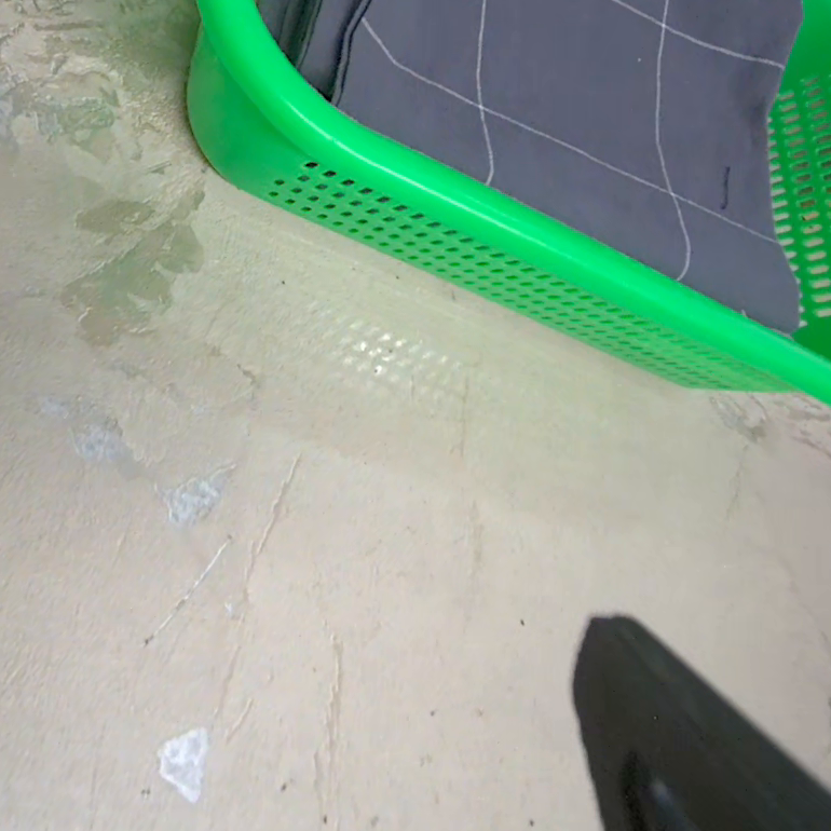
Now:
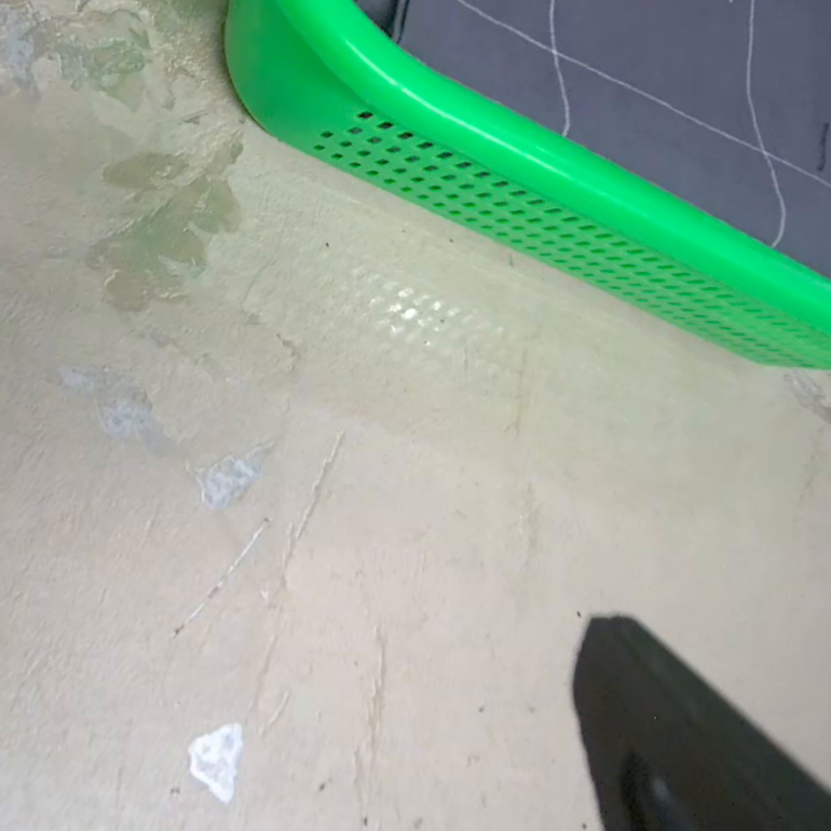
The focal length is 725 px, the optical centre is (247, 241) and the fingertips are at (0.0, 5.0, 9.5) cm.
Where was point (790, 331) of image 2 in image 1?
[702, 354]
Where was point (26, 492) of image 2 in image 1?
[6, 513]
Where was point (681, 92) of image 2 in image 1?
[595, 141]
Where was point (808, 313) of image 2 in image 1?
[713, 338]
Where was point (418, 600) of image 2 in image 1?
[371, 610]
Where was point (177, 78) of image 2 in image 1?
[144, 132]
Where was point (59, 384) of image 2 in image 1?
[37, 413]
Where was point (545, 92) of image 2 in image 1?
[472, 143]
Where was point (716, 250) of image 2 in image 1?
[623, 283]
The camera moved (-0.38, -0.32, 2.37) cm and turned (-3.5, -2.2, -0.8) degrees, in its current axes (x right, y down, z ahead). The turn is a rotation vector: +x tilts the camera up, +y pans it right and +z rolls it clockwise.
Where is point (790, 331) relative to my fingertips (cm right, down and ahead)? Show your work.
Same point in image 1: (702, 354)
Lens distortion: small
Corrected for the turn = (702, 354) rotated by (3.5, 2.2, 0.8) degrees = (737, 318)
Disparity in x = 737 - 790 = -53 px
Pixels from centre = 737 - 247 = 490 px
Depth = (focal length * move right - pixels from centre * move ahead) / disparity = (725 * (-0.38) - 490 * 2.37) / (-53) = (-275.5 - 1161.3) / (-53) = -1436.8 / (-53) = 27.1 cm
Right of the camera ≈ 20.4 cm
Down from the camera ≈ 3.2 cm
Offset = (right, down, depth) - fingertips = (20.4, 3.2, 27.1) - (0.0, 5.0, 9.5) = (20.4, -1.8, 17.6) cm
Between the fingers? no
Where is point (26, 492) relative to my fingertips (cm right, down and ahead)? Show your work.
Same point in image 1: (6, 513)
Lens distortion: small, but non-square pixels can throw off triangulation
Depth by eye ≈ 19.9 cm
Right of the camera ≈ -6.1 cm
Down from the camera ≈ 6.5 cm
Offset = (right, down, depth) - fingertips = (-6.1, 6.5, 19.9) - (0.0, 5.0, 9.5) = (-6.1, 1.5, 10.4) cm
Between the fingers? no
